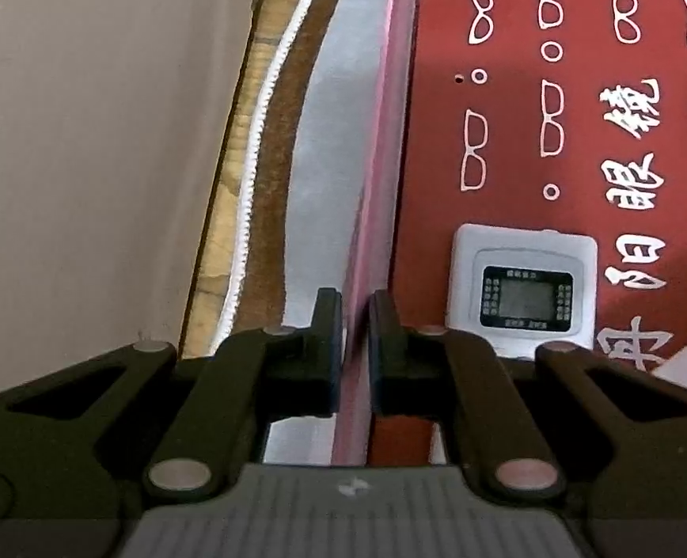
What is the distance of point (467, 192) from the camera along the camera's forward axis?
0.742ft

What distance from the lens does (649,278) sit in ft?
0.697

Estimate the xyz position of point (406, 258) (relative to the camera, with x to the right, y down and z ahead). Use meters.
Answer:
(0.024, -0.008, 0.222)

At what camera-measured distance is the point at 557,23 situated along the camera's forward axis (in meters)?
0.230

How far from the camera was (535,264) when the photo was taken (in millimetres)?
206

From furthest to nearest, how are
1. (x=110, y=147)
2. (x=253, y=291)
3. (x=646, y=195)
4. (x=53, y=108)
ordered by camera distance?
(x=253, y=291) → (x=646, y=195) → (x=110, y=147) → (x=53, y=108)

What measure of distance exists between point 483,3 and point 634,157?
0.311 ft

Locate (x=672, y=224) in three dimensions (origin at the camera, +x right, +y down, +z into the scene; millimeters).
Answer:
(134, -17, 214)

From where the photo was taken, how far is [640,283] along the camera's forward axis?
0.213 metres

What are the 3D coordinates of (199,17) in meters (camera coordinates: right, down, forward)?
(-0.064, -0.112, 0.234)

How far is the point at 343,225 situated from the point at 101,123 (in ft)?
0.387

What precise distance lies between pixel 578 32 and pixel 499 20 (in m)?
0.037

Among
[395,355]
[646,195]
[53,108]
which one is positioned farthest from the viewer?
[646,195]

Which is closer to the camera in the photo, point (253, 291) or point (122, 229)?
point (122, 229)

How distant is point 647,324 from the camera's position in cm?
20.9

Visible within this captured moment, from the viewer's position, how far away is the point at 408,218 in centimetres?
22.5

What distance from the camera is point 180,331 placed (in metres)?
0.267

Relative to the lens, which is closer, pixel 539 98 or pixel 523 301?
pixel 523 301

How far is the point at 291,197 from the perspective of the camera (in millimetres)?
271

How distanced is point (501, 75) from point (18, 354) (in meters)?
0.210

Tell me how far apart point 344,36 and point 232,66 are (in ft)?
0.193

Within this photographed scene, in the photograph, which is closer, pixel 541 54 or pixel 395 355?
pixel 395 355

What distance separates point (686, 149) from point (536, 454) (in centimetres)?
20.7
